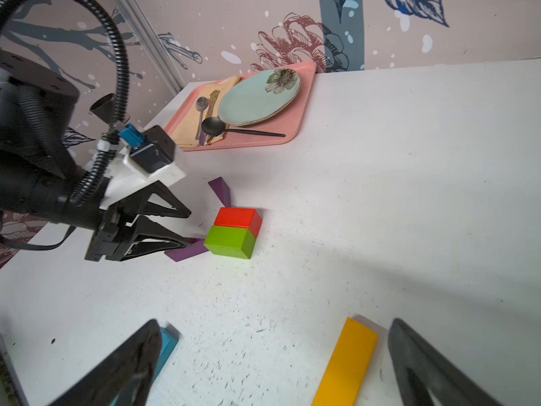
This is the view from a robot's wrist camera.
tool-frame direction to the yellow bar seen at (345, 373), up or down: Down.
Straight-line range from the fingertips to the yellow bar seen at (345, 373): 5.8 in.
